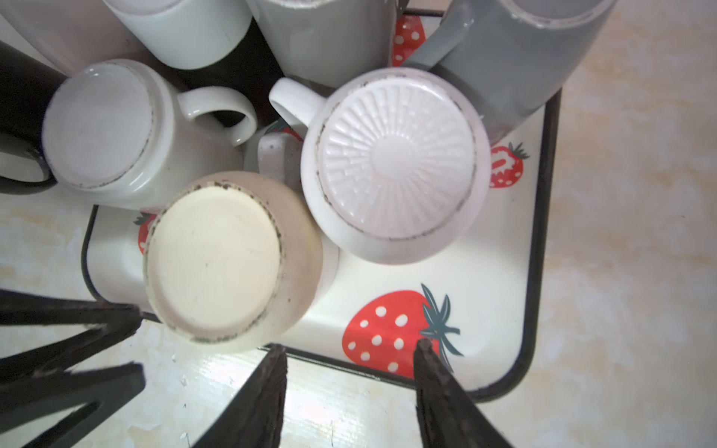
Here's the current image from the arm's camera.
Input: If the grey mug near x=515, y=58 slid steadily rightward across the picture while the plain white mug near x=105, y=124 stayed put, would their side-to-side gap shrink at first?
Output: no
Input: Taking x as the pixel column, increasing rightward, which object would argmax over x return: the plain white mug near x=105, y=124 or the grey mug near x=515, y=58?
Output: the grey mug
